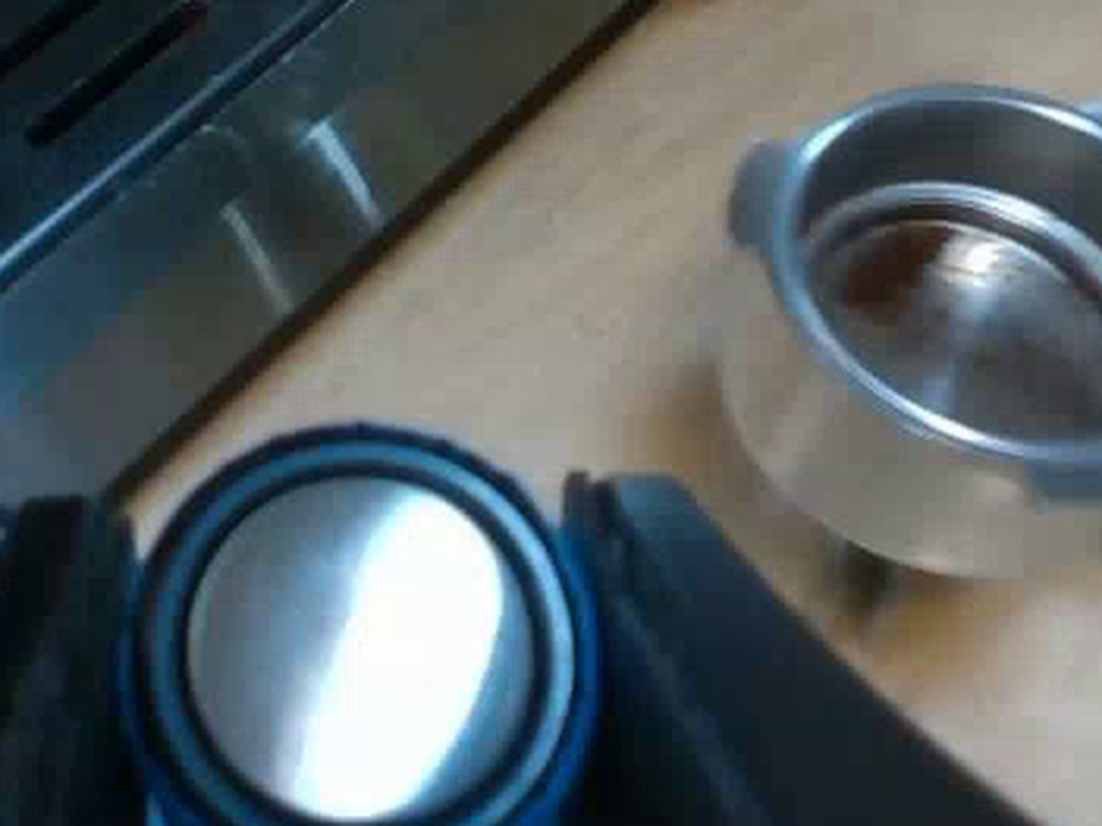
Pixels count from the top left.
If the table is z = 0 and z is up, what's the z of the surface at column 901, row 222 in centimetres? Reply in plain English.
Its height is 5.0 cm.
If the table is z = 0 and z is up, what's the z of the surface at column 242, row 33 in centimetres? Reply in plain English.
It's 5.7 cm up.
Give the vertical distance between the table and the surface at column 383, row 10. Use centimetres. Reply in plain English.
Its height is 5.4 cm.
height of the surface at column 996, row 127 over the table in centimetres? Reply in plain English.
Its height is 6.2 cm.
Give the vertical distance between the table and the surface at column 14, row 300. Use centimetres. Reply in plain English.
It's 5.5 cm up.
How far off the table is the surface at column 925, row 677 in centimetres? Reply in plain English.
Its height is 0.0 cm.
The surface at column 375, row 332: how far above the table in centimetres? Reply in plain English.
Its height is 0.0 cm.
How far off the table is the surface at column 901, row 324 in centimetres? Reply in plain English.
It's 4.7 cm up.
